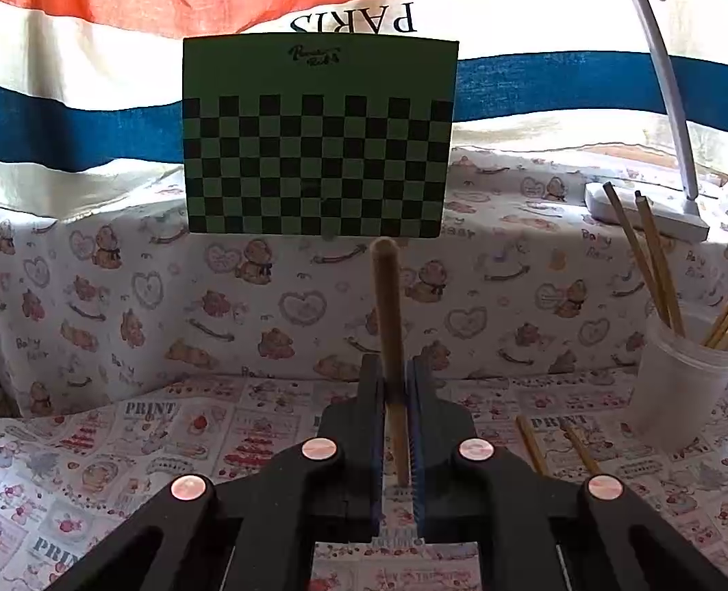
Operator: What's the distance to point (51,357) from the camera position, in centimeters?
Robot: About 34.5 centimeters.
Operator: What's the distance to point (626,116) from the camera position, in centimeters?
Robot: About 35.3 centimeters.
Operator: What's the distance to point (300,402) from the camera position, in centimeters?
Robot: About 33.6 centimeters.
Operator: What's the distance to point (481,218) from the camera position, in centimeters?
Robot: About 32.5 centimeters.
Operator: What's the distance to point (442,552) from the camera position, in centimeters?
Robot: About 21.5 centimeters.
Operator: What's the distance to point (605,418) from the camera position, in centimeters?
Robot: About 31.6 centimeters.
